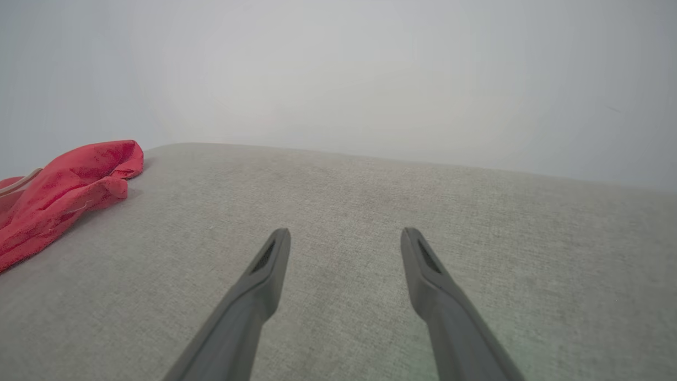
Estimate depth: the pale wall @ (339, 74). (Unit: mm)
I'd estimate 415mm.
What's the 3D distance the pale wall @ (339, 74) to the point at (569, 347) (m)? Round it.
0.40m
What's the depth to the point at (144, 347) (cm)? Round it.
The camera is 16cm from the point at (144, 347).
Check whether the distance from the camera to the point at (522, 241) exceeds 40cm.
no
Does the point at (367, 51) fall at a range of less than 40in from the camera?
yes
